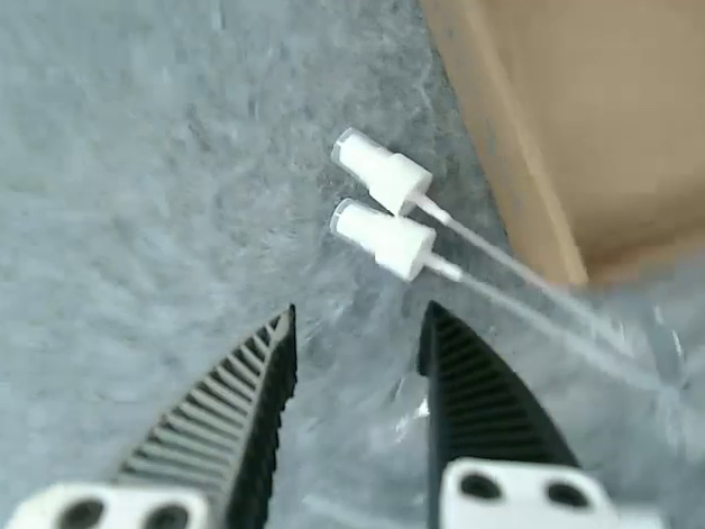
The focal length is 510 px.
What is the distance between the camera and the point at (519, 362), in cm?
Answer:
21.6
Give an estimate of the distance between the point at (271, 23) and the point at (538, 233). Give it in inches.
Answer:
5.4
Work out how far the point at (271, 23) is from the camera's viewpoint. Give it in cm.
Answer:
21.4
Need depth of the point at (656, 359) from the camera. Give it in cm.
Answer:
21.5
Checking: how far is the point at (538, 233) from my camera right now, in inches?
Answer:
7.1
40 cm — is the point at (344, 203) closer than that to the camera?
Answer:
Yes
